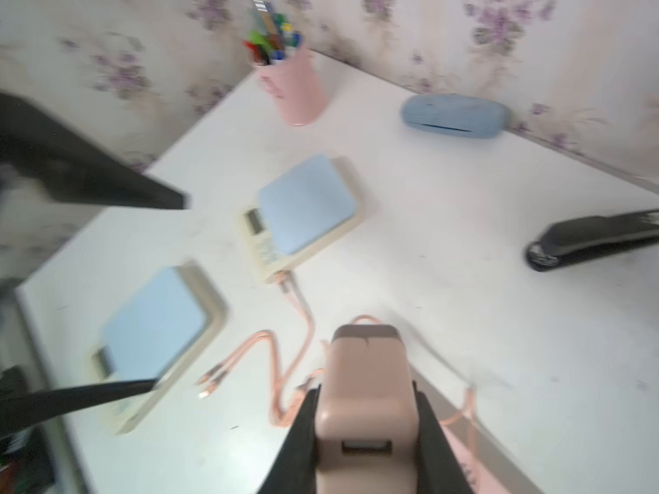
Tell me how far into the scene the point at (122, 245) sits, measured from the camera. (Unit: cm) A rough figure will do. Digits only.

57

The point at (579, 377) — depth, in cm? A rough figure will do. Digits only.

28

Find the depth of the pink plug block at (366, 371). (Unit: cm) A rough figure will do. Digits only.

8

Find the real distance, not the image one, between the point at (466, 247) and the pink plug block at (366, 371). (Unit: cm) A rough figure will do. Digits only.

33

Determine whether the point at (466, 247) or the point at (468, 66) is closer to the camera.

point at (466, 247)

